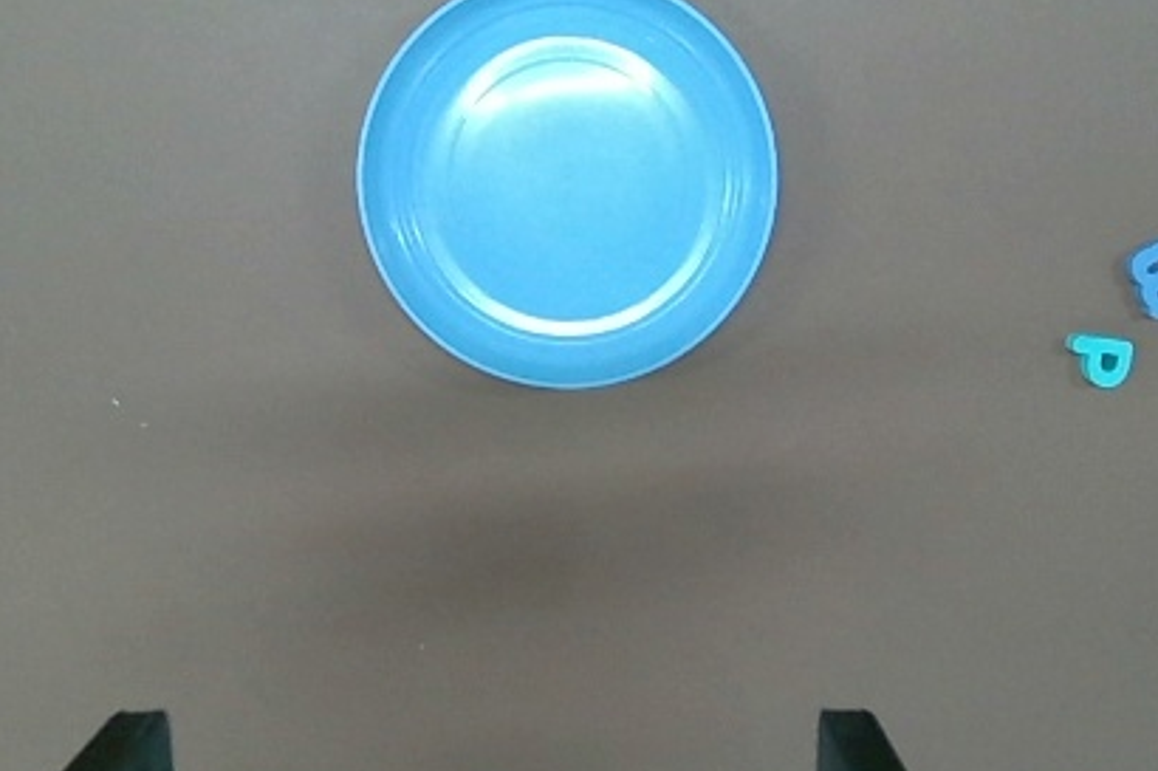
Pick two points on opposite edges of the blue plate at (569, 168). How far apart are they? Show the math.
Actual size ~ 19.7 cm
Edges: (357, 176), (775, 176)
Size in pixels = 775 - 357 = 418 px
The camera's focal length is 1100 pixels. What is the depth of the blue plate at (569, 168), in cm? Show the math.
Depth = focal length * actual size / size in pixels = 1100 * 19.7 / 418 = 51.8 cm
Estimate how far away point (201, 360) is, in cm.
55.2
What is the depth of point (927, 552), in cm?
57.3
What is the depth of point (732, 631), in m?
0.579
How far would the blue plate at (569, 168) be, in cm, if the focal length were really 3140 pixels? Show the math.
Depth = focal length * actual size / size in pixels = 3140 * 19.7 / 418 = 148.0 cm
